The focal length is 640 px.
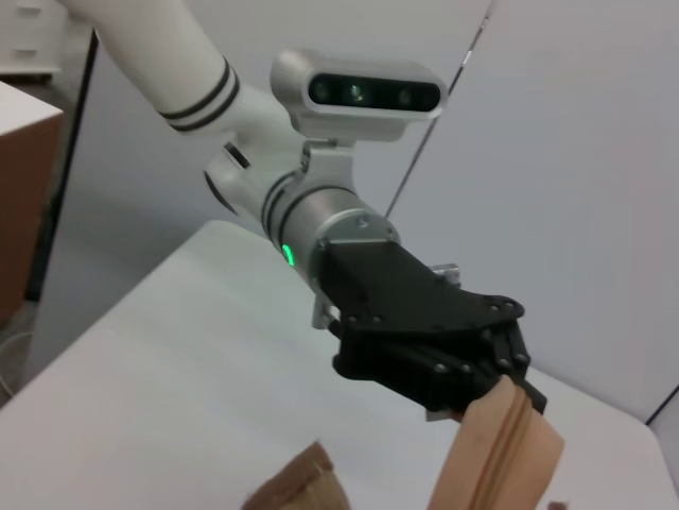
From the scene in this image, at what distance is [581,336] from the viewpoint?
78.0cm

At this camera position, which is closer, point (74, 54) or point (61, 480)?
point (61, 480)

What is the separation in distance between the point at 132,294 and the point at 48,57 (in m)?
2.414

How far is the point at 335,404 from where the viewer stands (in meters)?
0.584

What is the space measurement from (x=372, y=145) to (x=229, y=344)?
28.5 cm

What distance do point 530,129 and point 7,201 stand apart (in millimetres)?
1022

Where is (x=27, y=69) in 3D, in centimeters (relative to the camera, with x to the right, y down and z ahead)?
(-126.7, -74.1, 257.0)

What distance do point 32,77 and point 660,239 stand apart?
256.4 cm

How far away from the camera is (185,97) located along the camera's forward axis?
0.407 metres

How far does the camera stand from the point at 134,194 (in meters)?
0.825

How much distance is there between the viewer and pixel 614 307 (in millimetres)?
757

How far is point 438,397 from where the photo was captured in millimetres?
260

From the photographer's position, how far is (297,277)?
73.5 centimetres

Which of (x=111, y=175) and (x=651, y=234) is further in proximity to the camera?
(x=111, y=175)

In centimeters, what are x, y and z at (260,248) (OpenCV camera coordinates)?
(-10.2, -1.0, 75.6)

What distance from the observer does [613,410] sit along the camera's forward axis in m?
0.789

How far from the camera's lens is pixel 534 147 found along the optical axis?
0.696 meters

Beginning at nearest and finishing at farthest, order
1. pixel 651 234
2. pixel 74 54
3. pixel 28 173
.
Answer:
pixel 651 234, pixel 28 173, pixel 74 54

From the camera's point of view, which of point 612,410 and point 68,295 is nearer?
point 612,410

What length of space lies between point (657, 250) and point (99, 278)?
710 mm

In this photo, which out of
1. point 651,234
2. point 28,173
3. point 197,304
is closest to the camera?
point 197,304

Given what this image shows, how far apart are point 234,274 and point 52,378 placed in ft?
0.793

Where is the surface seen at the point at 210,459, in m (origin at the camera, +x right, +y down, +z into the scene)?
(-0.101, 0.150, 0.478)
